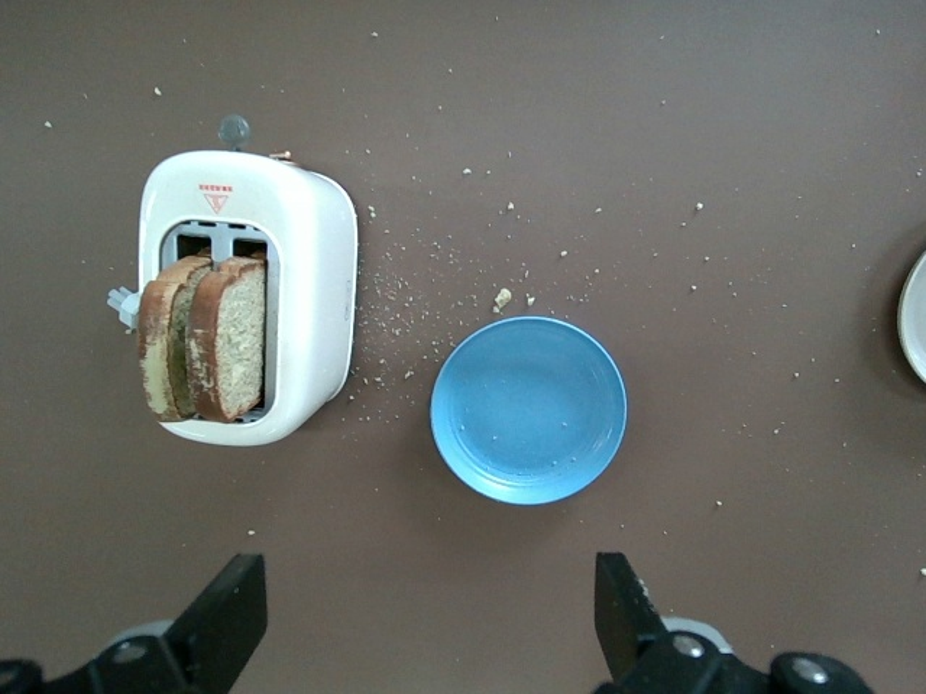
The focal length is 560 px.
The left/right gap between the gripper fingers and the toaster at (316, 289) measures 10.6 centimetres to the left.
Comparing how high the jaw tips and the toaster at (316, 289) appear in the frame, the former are lower.
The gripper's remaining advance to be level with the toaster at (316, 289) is 27.1 centimetres.
